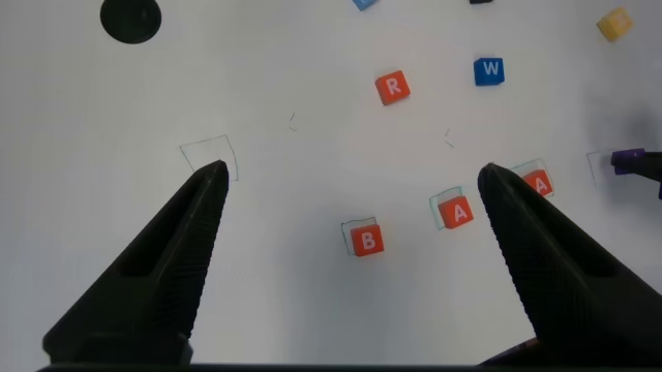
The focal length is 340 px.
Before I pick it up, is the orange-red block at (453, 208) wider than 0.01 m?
Yes

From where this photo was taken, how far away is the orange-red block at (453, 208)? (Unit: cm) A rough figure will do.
38 cm

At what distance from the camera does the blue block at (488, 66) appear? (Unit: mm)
396 mm

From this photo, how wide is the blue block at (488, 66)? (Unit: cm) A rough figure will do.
3 cm

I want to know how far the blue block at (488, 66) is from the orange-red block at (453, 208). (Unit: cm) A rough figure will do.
17 cm

